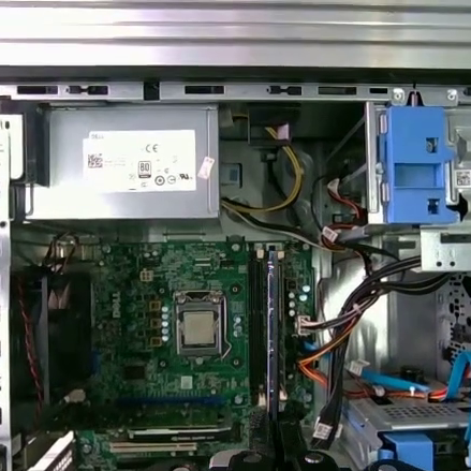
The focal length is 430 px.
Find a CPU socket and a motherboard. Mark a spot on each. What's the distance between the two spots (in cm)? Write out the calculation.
CPU socket: pixel (201, 310), depth ≈ 43.5 cm
Motherboard: pixel (179, 378), depth ≈ 43.8 cm
Gap across the image ≈ 7.4 cm
Depth gap = 43.8 - 43.5 = 0.3 cm
Total distance = sqrt(gap across the image^2 + depth gap^2) = sqrt(7.4^2 + 0.3^2) = 7.4 cm
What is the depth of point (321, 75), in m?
0.29
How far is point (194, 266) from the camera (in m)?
0.44
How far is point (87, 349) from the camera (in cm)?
37.9
